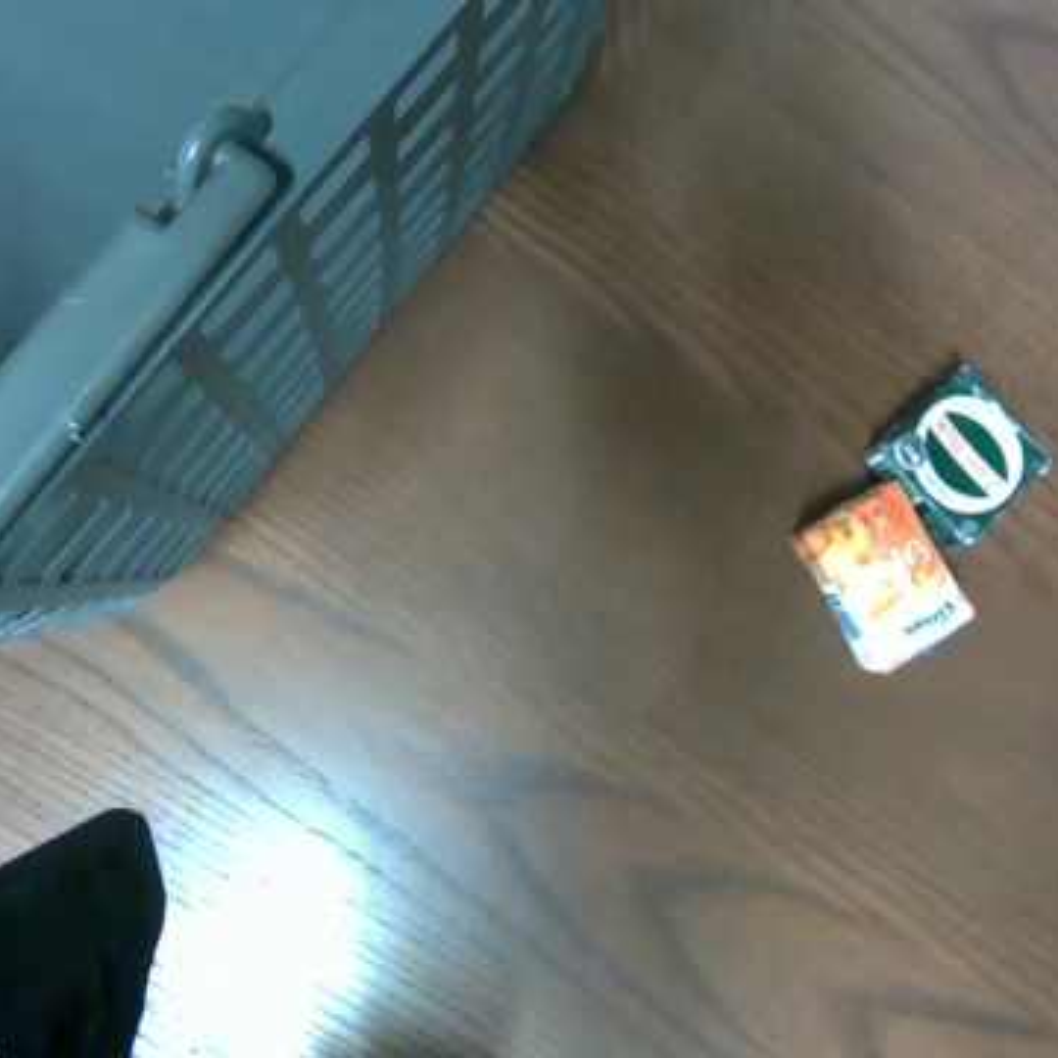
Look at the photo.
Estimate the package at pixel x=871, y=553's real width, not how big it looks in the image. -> 5.4 centimeters
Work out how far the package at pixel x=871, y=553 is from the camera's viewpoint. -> 42.8 centimeters
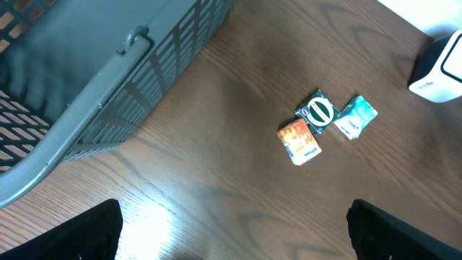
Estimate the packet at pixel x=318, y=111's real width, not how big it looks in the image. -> 6.2 centimeters
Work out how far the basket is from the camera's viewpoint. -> 16.3 centimeters
